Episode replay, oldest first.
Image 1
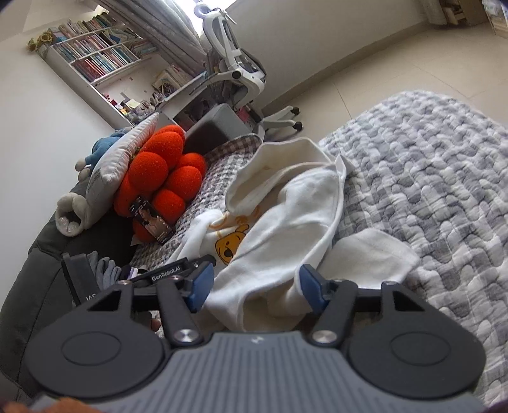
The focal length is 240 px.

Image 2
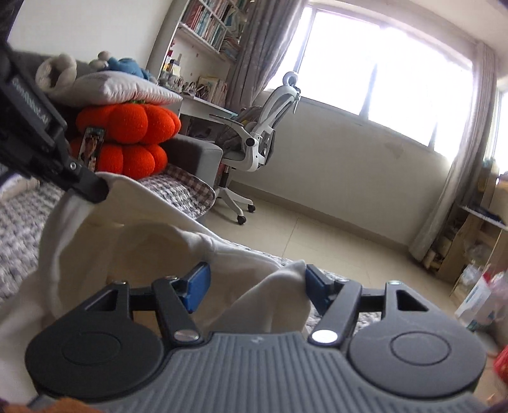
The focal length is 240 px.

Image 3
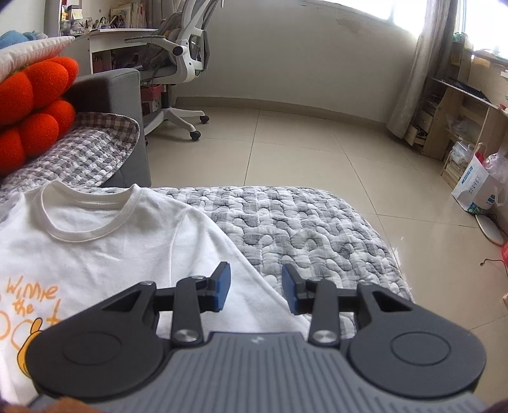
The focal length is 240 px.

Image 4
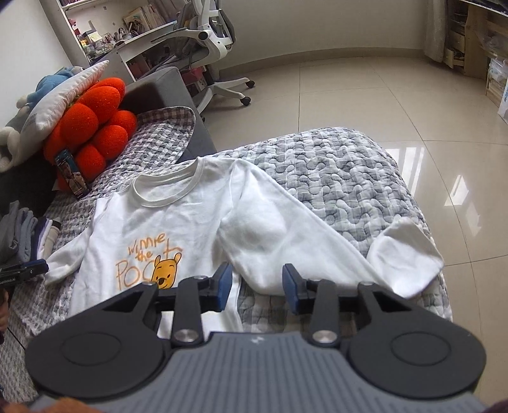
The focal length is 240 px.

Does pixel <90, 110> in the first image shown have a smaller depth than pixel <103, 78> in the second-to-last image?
No.
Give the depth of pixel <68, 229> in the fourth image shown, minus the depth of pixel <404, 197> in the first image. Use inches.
11.0 inches.
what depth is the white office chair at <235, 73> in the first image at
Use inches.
47.2 inches.
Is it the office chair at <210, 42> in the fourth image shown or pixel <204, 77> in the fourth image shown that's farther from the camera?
Pixel <204, 77> in the fourth image shown.
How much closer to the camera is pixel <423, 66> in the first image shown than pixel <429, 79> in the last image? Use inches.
6.6 inches.
